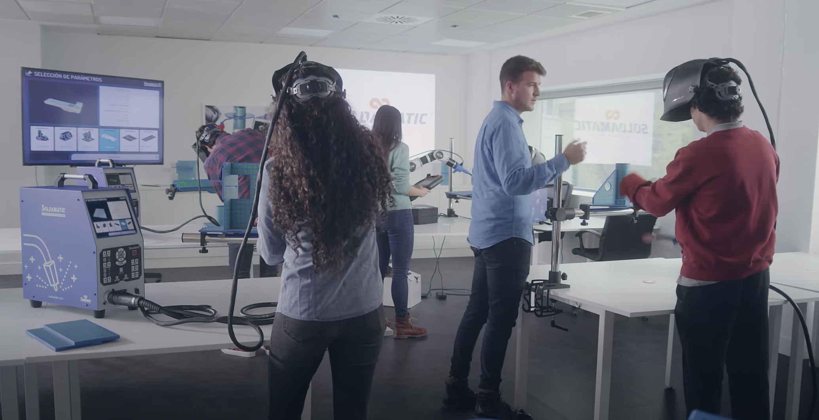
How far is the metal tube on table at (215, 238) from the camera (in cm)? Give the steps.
Edge pixels: (181, 238), (258, 238)
Actual size ≈ 35.5 cm
Size in pixels = 258 − 181 = 77 px
Focal length ≈ 600 px
Distance = focal length × actual size / size in pixels = 600 × 35.5 / 77 = 276.6 cm
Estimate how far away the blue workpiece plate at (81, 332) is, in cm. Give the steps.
Edge pixels: (43, 326), (119, 337)
Actual size ≈ 20.3 cm
Size in pixels = √((119 − 43)² + (337 − 326)²) = 77 px
Distance = focal length × actual size / size in pixels = 600 × 20.3 / 77 = 158.2 cm
